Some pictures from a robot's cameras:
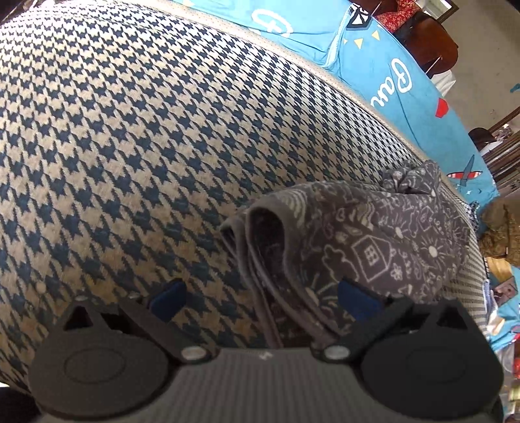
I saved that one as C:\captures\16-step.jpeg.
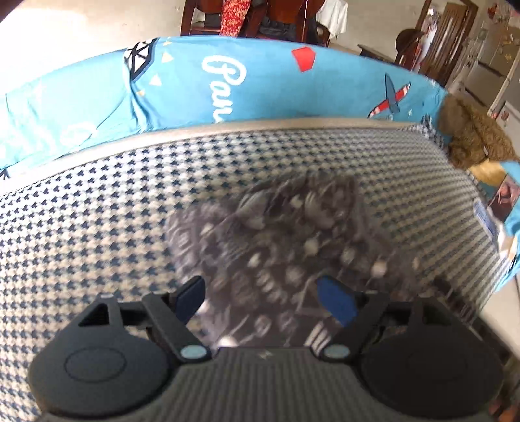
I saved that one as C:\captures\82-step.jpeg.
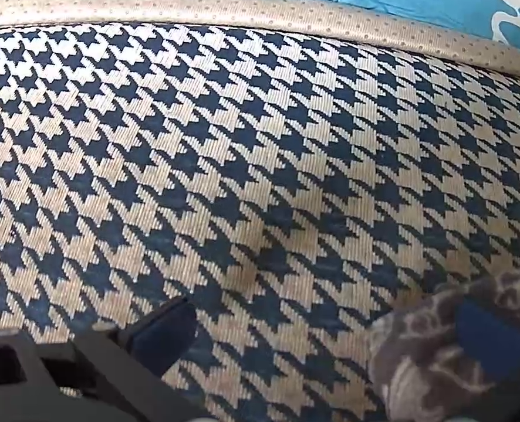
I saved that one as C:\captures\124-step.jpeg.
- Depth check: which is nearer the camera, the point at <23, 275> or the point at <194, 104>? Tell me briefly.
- Closer: the point at <23, 275>
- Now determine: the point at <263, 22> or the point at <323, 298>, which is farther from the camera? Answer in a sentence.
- The point at <263, 22> is the farther one.
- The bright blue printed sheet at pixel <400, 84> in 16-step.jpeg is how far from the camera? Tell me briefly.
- 17.9 inches, roughly.
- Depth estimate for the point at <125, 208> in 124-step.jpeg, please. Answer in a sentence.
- It's roughly 8.2 inches from the lens.
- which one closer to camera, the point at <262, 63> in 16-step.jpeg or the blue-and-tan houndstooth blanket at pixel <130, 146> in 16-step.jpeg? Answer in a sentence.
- The blue-and-tan houndstooth blanket at pixel <130, 146> in 16-step.jpeg is closer to the camera.
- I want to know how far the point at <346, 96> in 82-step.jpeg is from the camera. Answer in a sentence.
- The point at <346, 96> in 82-step.jpeg sits about 20.0 inches away.
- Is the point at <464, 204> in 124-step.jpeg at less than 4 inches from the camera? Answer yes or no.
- no
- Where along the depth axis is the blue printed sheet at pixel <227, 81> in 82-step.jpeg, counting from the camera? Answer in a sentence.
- The depth is 15.5 inches.
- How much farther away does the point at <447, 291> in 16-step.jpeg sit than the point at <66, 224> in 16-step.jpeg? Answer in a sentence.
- It's 9.6 inches deeper.
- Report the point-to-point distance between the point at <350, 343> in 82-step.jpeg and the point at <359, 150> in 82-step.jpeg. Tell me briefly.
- Around 19.7 inches, point to point.
